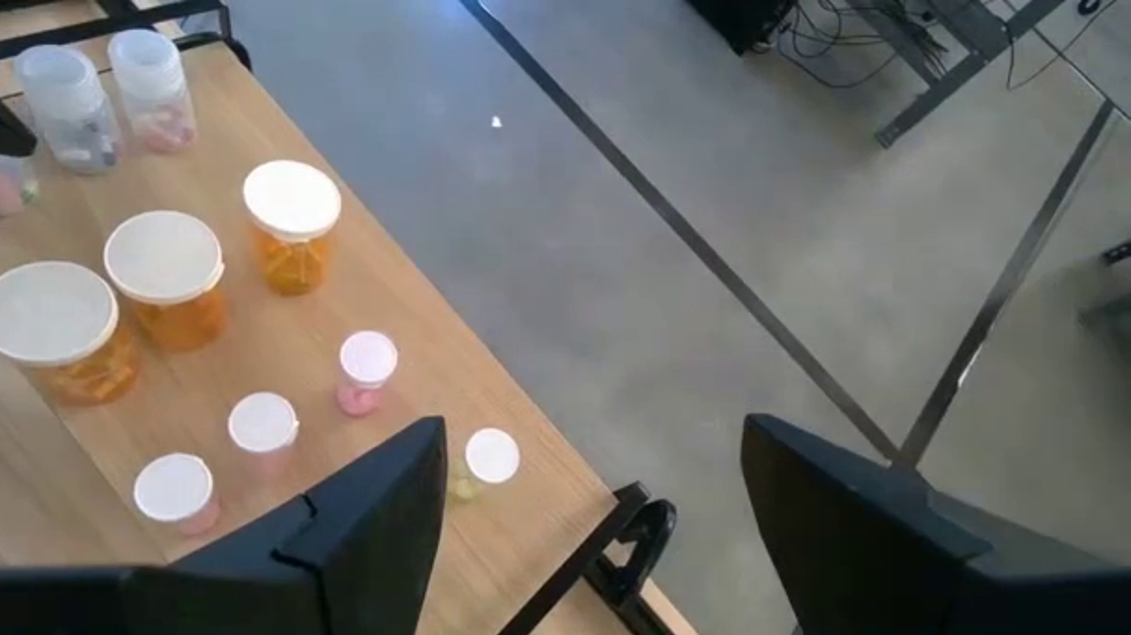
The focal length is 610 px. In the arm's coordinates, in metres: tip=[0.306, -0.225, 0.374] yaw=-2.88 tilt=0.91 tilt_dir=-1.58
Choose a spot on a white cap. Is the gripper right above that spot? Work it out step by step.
White cap: pixel (47, 304)
Going straight down, the gripper lands at: (414, 586)
Offset right in the image ~ -0.169 m
Offset up in the image ~ 0.092 m
Image right, in the arm's axes = (cos(yaw), sin(yaw)) = (cos(-2.88), sin(-2.88)) = (-0.966, -0.259)
Image up, in the arm's axes = (-sin(yaw), cos(yaw)) = (0.259, -0.966)
Move = offset right * image right + offset up * image up = -0.169 * (-0.966, -0.259) + 0.092 * (0.259, -0.966) = (0.187, -0.045) m
Target = tip + move = (0.306, -0.225) + (0.187, -0.045) = (0.493, -0.270) m
Distance to move = sqrt(0.187**2 + (-0.045)**2) = 0.192 m
Lined up (within 0.02 m)? 0.192 >= 0.02, so no
